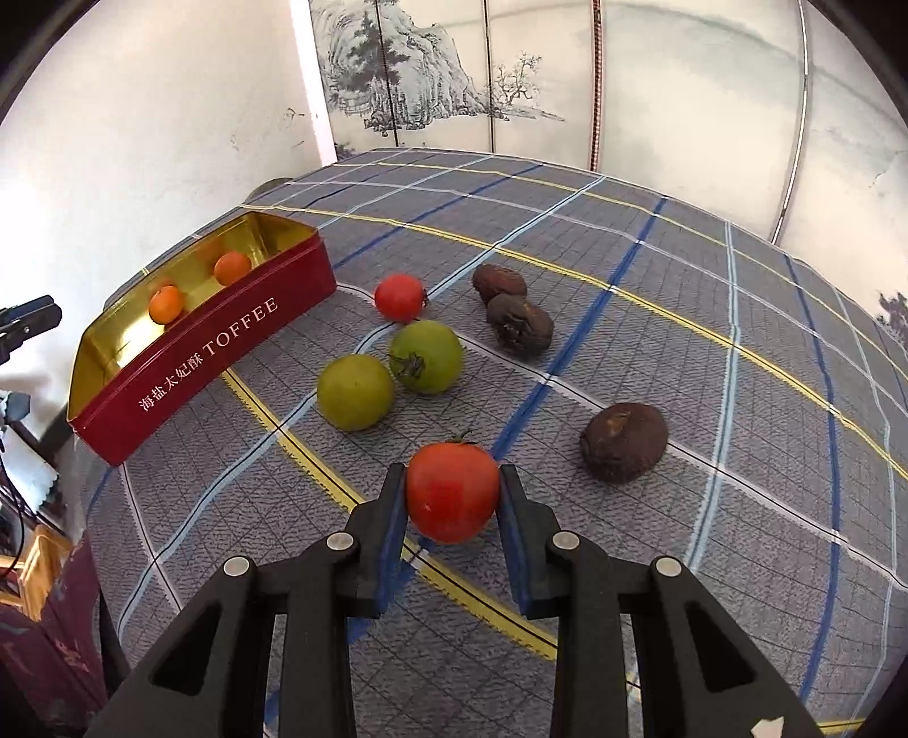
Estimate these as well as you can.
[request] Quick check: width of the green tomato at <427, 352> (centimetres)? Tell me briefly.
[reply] 3.5 cm wide.
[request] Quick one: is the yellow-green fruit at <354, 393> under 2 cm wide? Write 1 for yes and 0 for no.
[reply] 0
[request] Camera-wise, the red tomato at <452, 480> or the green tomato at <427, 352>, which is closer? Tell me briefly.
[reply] Closer: the red tomato
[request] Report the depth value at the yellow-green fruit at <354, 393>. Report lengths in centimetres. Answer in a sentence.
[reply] I'd estimate 14.9 cm.
